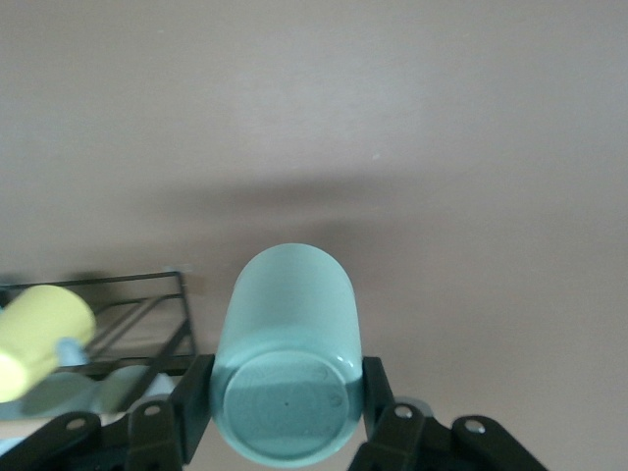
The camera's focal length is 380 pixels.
> what depth is the surface at 549,151 at
In millimeters, please.
410mm.
> Estimate the camera's range to the surface at 372,263. In millimeters, please.
440mm.
> Say whether the surface at 606,130 sits closer to the lens than the surface at 493,453 does. Answer yes or no.
No.
> Please tell me the depth of the surface at 241,206 as seen from the camera. In millimeters, please.
423mm.
> Depth of the surface at 607,304 from the viewer in millimeters?
454mm.
